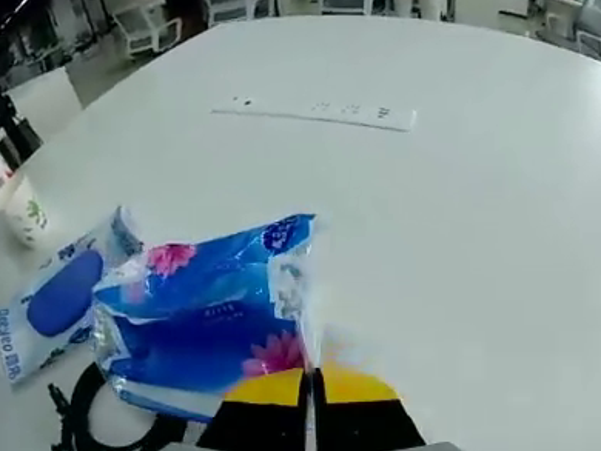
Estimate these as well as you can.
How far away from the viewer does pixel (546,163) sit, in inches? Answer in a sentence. Its depth is about 11.2 in.
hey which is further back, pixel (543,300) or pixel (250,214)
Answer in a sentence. The farther one is pixel (250,214).
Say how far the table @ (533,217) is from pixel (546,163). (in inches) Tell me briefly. Just about 3.8 in.
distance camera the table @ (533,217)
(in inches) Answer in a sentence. That's 9.5 in.
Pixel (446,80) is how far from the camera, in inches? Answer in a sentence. It's about 17.1 in away.
